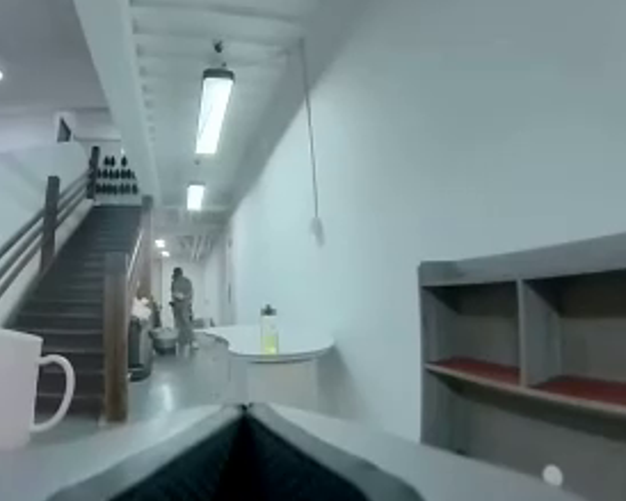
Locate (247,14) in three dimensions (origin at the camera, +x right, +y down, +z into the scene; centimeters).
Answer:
(-34.1, -141.0, 178.2)

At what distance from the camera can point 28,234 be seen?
3.235 metres

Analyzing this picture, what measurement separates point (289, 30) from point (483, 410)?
2203 millimetres

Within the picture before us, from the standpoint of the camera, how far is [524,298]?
628 millimetres

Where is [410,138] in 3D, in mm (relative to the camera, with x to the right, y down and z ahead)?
(343, -381, 1169)

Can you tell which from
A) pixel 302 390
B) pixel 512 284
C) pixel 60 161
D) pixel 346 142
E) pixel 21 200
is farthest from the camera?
pixel 60 161

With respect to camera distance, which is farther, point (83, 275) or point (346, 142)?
point (83, 275)

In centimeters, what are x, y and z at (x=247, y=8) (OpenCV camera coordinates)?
(-33.2, -142.8, 173.9)

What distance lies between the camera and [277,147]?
266.3 centimetres

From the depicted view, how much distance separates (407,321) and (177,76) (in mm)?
2310

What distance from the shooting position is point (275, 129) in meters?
2.736

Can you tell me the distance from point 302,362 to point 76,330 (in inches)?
103.99

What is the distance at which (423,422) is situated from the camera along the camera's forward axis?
2.891ft

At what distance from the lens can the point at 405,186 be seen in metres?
1.212

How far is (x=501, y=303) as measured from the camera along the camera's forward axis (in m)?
0.824

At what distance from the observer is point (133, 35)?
1.760 m

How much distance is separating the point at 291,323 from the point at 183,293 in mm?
3615

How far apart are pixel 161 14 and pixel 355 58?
1209 millimetres

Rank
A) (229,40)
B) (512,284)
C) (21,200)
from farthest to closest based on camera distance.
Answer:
(21,200) > (229,40) > (512,284)

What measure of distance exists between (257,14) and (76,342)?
10.052 ft

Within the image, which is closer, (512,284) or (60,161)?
(512,284)

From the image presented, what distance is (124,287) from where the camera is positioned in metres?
2.262

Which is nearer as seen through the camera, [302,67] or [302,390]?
[302,390]
